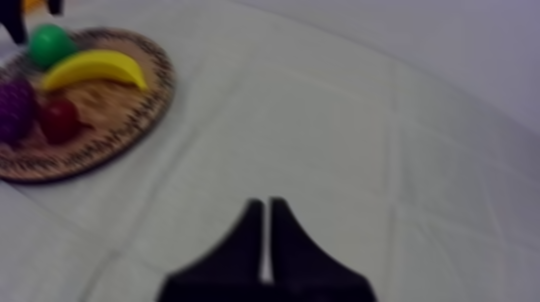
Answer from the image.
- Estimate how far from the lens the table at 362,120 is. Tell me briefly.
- 432 mm from the camera.
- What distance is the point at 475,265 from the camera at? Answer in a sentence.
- Its depth is about 302 mm.
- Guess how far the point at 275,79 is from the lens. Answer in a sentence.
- It's 452 mm away.
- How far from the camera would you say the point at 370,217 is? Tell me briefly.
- Around 323 mm.
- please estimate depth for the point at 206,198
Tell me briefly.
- Looks like 299 mm.
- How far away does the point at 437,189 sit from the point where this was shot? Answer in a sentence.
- I'd say 374 mm.
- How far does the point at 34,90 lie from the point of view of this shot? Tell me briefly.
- Looks like 341 mm.
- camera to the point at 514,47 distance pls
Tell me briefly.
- About 502 mm from the camera.
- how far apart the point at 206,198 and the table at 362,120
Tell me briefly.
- Estimated: 249 mm.
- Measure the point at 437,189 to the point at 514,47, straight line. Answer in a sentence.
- The distance is about 424 mm.
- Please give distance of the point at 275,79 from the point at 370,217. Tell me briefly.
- roughly 244 mm
